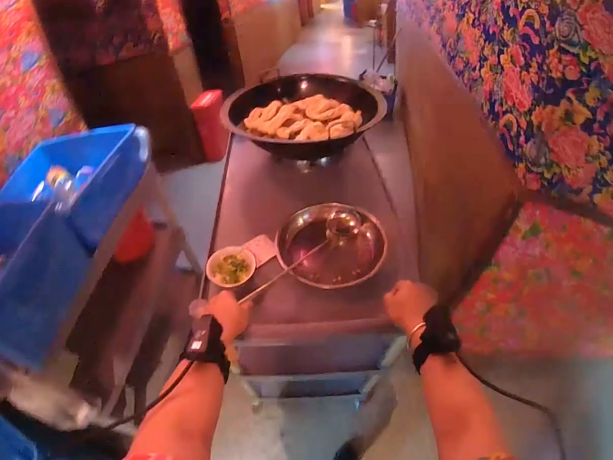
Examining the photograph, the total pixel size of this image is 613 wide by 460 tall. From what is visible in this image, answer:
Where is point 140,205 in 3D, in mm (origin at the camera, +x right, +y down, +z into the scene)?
(-612, -100, 1041)

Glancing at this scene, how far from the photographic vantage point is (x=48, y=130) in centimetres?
95.8

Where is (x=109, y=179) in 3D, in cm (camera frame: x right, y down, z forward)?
(-54.1, -15.1, 73.3)

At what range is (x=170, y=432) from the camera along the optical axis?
0.774ft

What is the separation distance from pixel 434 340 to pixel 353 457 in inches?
44.48

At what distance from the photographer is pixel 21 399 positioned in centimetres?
42.8

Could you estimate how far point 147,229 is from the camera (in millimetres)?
1080

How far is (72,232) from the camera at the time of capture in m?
0.607

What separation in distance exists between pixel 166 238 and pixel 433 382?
1.138 metres

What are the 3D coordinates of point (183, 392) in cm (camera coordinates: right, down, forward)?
(-12.9, 17.8, 28.7)

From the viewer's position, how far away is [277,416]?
1.175 meters

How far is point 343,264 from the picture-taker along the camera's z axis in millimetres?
740

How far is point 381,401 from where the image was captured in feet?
4.063

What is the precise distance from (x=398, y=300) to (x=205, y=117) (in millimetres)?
2056

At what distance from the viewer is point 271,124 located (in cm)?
94.9
